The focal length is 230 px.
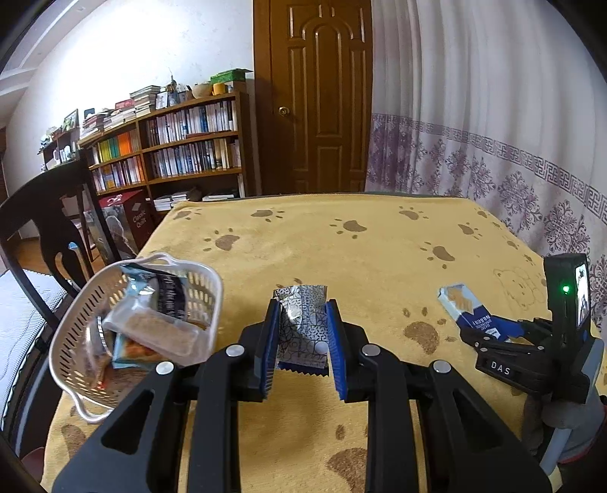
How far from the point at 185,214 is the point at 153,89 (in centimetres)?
150.1

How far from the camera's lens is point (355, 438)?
14.0 centimetres

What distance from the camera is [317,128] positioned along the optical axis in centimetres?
150.1

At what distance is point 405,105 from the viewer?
1030mm

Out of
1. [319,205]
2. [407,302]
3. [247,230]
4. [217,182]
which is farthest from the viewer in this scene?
[217,182]

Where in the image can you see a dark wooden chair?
[46,216]

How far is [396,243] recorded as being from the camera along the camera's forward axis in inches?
14.58

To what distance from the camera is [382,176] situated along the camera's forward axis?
4.403 feet

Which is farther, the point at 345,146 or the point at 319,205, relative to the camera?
the point at 345,146

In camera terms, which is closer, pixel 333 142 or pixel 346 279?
pixel 346 279

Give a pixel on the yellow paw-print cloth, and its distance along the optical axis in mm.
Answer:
(379, 247), 362 mm

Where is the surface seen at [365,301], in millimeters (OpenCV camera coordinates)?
(78, 64, 270)

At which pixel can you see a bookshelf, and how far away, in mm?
[182, 148], 1411 mm

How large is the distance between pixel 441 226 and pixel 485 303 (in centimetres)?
21.3

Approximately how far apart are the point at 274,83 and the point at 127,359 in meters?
1.713

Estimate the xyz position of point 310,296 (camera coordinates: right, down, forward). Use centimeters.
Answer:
(0.5, 2.5, 12.0)

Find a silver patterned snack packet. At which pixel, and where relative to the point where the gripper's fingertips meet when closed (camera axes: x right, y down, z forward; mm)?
(302,326), offset (1, 2, -23)

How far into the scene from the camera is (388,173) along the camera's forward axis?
129.6 centimetres

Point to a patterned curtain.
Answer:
[512, 171]

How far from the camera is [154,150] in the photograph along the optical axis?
1398mm

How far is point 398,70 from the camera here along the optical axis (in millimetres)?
938

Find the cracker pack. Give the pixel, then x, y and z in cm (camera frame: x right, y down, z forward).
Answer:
[461, 303], at (19.5, 6.8, 23.1)

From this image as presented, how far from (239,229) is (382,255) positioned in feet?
0.791
